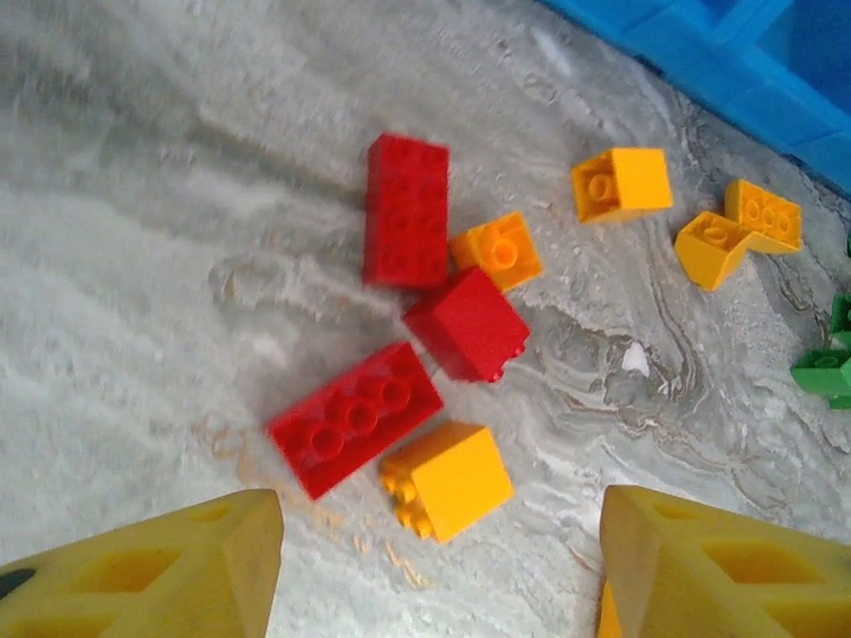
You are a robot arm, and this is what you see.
Q1. i need the depth for the red lego near (370, 406)
A1. 20.1 centimeters.

Q2. Okay, and how long is the red lego near (370, 406)?
A2. 6.2 centimeters.

Q3. Give me the width of the red lego near (370, 406), please.
A3. 3.3 centimeters.

